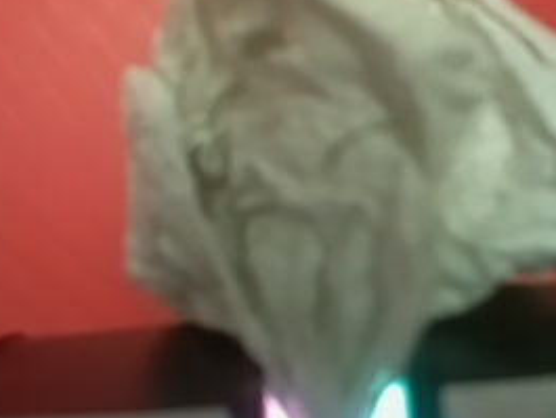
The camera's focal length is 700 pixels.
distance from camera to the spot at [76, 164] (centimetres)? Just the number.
16.1
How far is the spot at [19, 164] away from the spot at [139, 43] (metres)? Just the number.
0.039
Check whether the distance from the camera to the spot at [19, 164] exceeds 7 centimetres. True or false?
true
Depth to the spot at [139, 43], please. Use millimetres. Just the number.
159
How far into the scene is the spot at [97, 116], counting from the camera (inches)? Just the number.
6.3
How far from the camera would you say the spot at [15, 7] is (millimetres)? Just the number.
156
